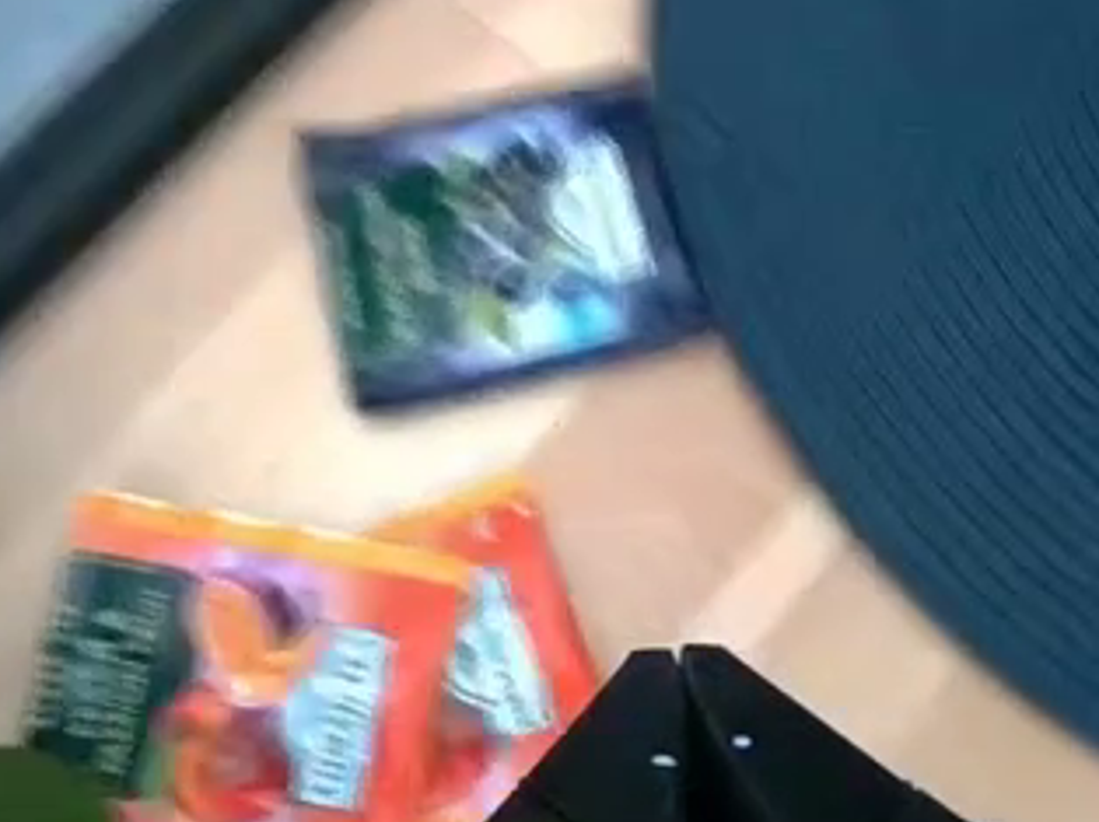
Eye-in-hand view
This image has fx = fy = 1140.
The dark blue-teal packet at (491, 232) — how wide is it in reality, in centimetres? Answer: 7.3 cm.
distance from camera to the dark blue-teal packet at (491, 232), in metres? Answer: 0.236 m.
